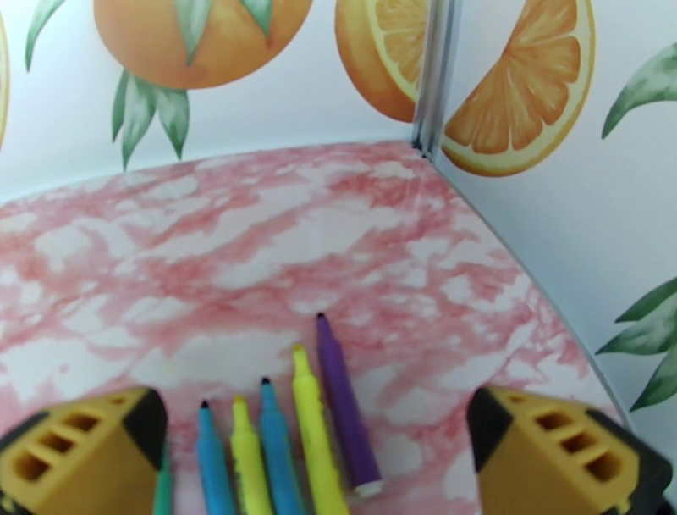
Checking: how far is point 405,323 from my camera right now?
23.5 cm.
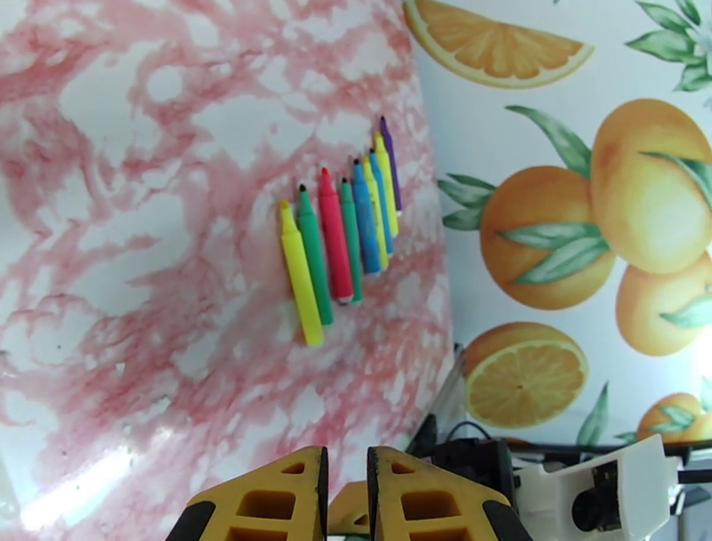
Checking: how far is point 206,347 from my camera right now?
22.8 cm.
